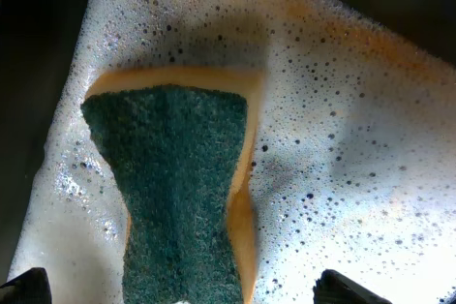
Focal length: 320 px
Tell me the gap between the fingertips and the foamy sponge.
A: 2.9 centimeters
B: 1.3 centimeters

A

